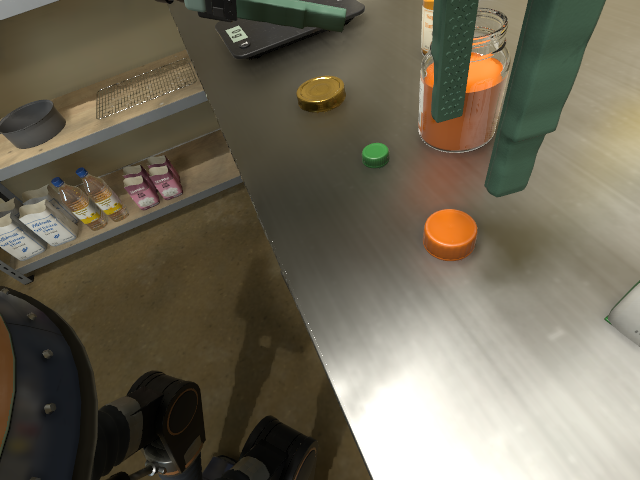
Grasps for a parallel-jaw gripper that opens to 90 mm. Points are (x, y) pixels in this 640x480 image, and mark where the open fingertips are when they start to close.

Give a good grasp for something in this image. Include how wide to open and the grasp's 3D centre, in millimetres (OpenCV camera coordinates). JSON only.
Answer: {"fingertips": [[351, 145], [402, 171]], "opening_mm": 67, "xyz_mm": [55, -82, 357]}

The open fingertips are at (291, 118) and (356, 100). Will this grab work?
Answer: No

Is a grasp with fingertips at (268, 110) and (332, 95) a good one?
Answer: No

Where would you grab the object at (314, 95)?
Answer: [[289, 104], [353, 89]]

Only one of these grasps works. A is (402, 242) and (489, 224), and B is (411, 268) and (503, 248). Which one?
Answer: A

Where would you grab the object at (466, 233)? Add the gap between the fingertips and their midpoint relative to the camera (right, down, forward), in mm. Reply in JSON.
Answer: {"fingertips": [[409, 234], [489, 245]], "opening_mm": 59, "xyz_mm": [100, 0, 280]}

